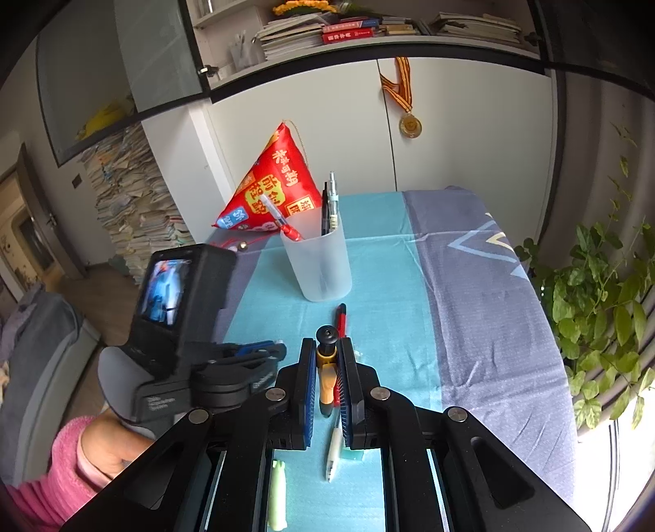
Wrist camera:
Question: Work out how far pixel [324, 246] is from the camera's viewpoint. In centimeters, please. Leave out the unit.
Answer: 25.8

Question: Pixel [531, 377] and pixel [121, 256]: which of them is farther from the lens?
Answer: pixel [121, 256]

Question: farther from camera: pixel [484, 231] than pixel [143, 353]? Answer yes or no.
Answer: Yes

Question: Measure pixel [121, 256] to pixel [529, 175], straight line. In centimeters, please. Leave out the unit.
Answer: 214.7

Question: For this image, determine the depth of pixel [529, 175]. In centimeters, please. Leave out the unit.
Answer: 53.3

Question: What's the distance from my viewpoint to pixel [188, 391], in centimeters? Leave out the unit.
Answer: 11.2

